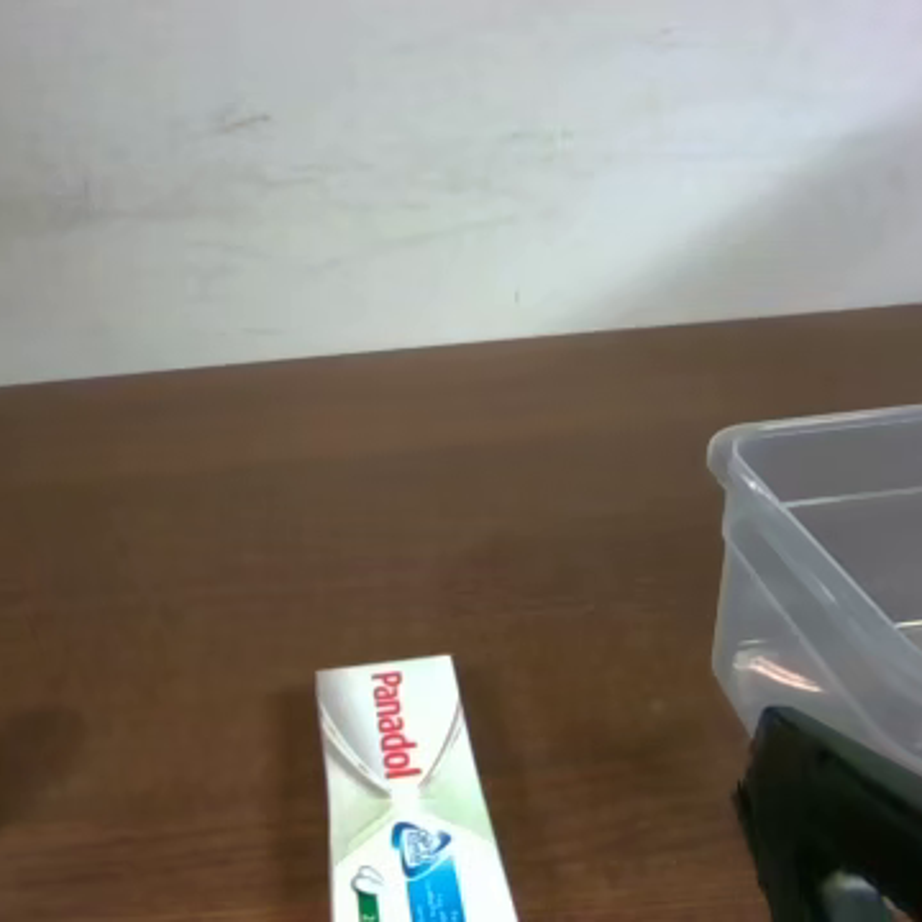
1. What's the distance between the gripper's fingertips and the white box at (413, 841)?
The fingertips are 16.5 cm from the white box at (413, 841).
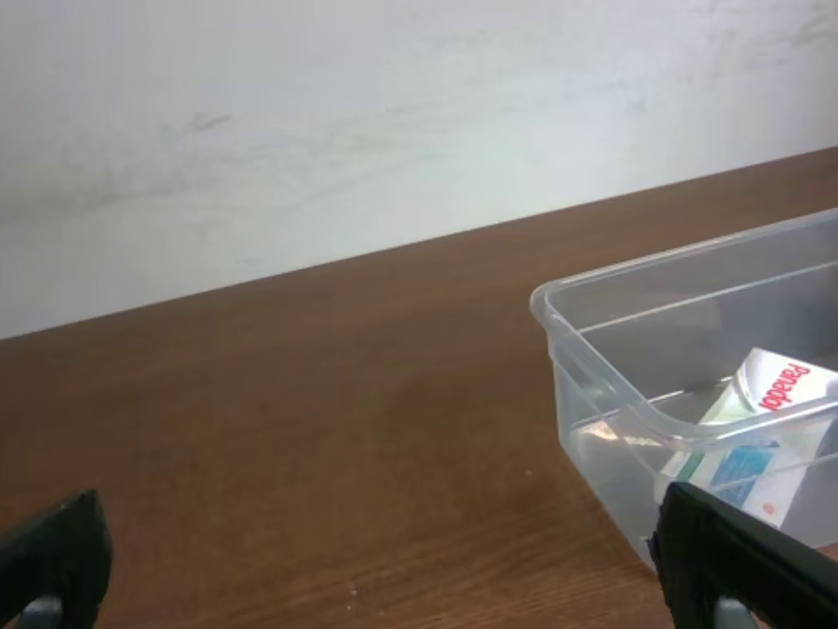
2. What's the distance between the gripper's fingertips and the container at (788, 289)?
The fingertips are 34.3 cm from the container at (788, 289).
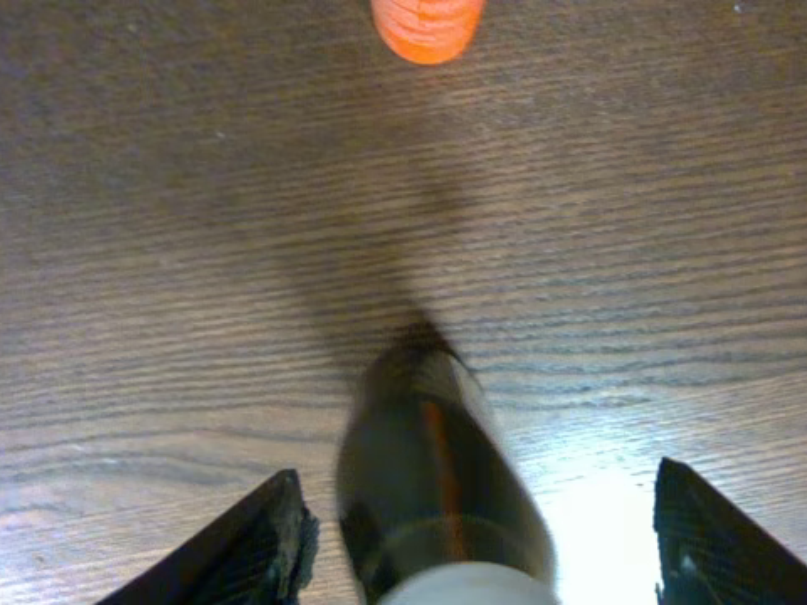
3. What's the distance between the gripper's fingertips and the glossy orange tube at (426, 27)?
The fingertips are 9.9 cm from the glossy orange tube at (426, 27).
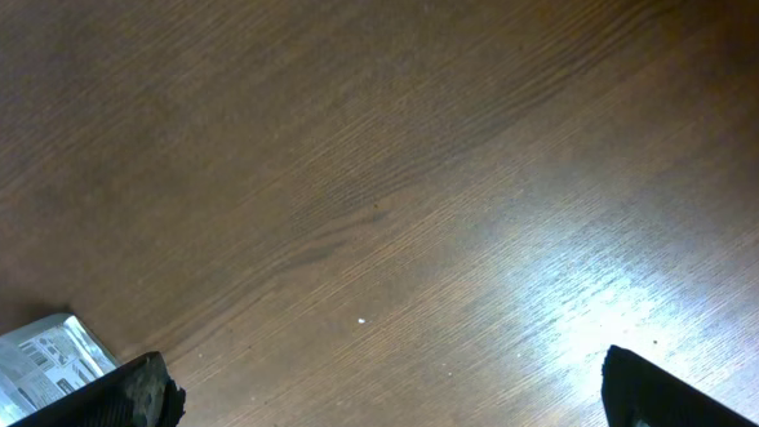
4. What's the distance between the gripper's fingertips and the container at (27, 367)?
The fingertips are 27.2 cm from the container at (27, 367).
